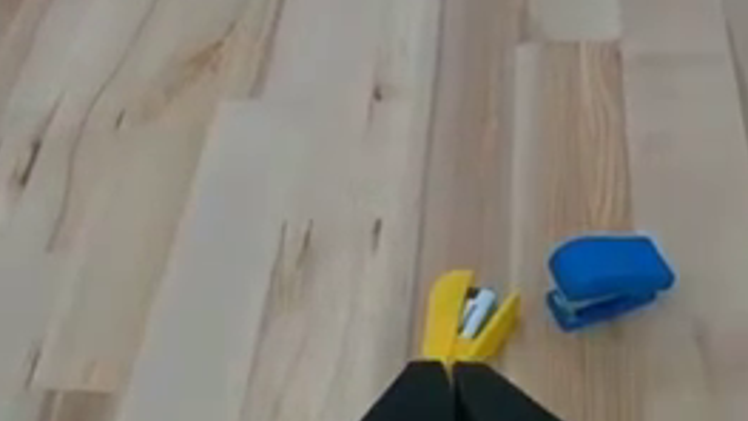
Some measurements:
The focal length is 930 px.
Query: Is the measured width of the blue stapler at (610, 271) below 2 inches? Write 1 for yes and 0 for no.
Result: 1
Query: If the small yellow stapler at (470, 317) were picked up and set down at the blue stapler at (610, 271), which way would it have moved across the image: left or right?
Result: Right.
